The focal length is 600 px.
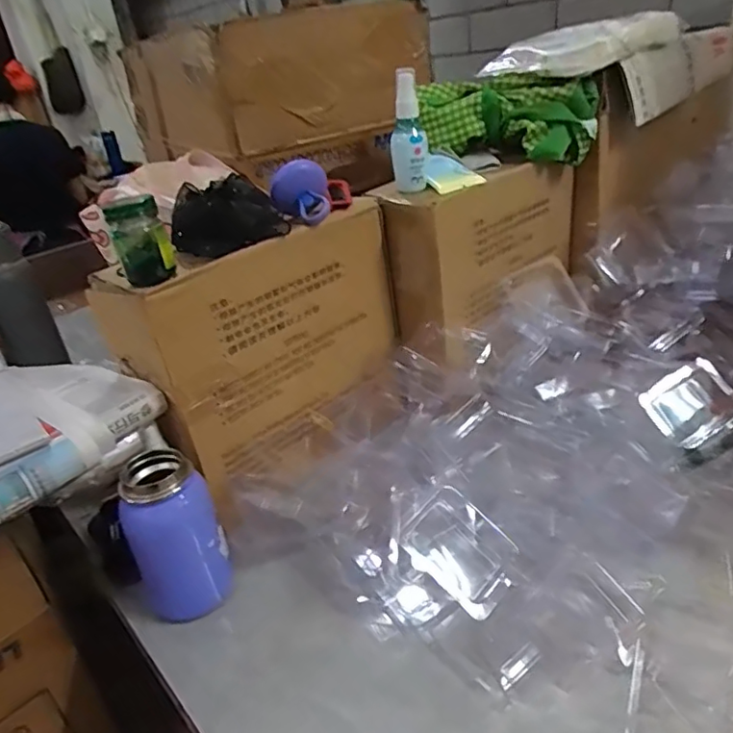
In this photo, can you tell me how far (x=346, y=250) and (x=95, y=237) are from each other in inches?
12.93

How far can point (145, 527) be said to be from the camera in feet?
1.627

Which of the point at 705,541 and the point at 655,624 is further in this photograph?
the point at 705,541

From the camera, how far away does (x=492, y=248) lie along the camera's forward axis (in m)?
0.693

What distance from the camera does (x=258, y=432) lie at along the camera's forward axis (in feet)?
1.987

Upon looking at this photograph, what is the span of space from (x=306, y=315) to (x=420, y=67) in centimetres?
47.1

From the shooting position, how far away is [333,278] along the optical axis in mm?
629

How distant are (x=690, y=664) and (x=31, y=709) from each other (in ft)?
1.984

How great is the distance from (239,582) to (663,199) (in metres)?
0.702

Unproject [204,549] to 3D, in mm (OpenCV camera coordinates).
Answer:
(-142, 161, 524)

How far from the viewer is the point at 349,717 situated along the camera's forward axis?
0.430 meters

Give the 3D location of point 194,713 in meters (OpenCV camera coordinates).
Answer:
(-0.132, 0.267, 0.460)

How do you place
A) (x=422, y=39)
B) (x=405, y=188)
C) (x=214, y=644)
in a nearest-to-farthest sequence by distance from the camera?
(x=214, y=644)
(x=405, y=188)
(x=422, y=39)

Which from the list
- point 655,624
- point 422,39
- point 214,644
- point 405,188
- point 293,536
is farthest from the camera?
point 422,39

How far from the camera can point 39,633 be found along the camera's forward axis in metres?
0.577

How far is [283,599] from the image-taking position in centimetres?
53.4

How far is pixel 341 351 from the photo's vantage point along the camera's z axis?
2.156ft

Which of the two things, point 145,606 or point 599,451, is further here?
point 599,451

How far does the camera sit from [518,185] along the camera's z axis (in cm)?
68.8

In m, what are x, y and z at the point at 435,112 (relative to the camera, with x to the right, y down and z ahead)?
(0.084, -0.312, 0.731)

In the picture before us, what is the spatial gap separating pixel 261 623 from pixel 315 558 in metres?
0.075

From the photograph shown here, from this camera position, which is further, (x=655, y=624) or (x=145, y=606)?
(x=145, y=606)

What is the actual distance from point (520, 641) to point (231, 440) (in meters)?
0.316
